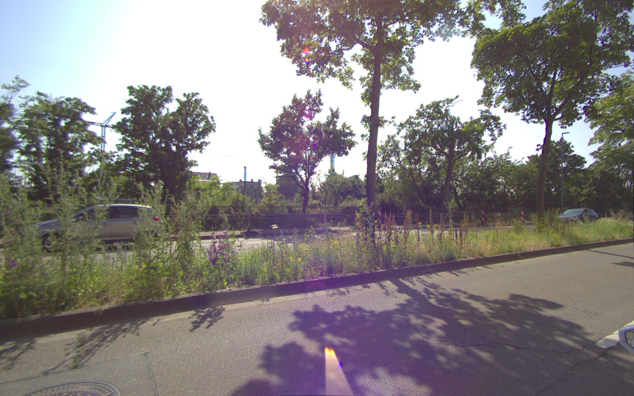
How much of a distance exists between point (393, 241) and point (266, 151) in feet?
50.6

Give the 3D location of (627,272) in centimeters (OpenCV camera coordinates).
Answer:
(654, 147, 690)

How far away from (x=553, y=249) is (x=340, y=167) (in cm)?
1858

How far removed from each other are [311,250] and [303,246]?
0.54 meters

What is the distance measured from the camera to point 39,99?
50.0 ft

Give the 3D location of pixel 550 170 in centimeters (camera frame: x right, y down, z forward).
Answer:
(2831, -355, 3976)

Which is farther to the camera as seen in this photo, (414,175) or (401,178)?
(414,175)

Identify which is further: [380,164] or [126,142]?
[380,164]

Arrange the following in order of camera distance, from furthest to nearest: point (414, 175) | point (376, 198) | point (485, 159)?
point (485, 159) > point (414, 175) > point (376, 198)

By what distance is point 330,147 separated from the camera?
1997 centimetres

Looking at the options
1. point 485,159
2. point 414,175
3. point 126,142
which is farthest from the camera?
point 485,159

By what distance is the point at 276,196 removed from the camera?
2407 cm

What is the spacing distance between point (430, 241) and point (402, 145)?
2137cm

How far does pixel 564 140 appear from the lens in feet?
151

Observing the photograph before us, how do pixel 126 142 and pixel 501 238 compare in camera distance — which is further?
pixel 126 142

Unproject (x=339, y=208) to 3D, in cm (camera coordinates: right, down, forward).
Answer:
(137, 50, 2236)

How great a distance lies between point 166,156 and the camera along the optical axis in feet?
58.4

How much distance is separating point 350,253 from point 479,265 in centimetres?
304

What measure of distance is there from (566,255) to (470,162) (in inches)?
1155

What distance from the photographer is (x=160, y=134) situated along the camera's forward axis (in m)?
19.4

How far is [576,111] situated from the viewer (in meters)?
12.2

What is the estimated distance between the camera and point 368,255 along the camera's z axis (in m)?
6.62

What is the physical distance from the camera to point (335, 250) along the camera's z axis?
6.40 m
